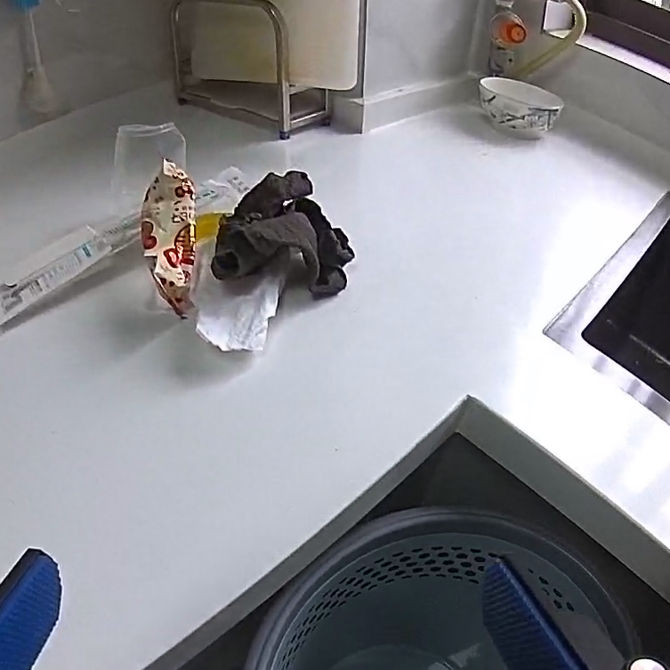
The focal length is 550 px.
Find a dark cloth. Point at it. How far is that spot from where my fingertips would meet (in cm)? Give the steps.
Where the fingertips would meet: pixel (270, 547), depth ≈ 13.1 cm
Dark cloth: pixel (278, 216), depth ≈ 36.3 cm
Ahead = object depth - fingertip depth = 36.3 - 13.1 = 23.2 cm
Right of the fingertips ≈ 0.5 cm
Down from the fingertips ≈ -16.6 cm
Distance = √(ahead² + right² + down²) = √(23.2² + 0.5² + (-16.6)²) = 28.5 cm
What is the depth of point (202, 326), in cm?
33.5
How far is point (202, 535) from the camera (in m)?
0.272
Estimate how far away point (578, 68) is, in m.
0.587
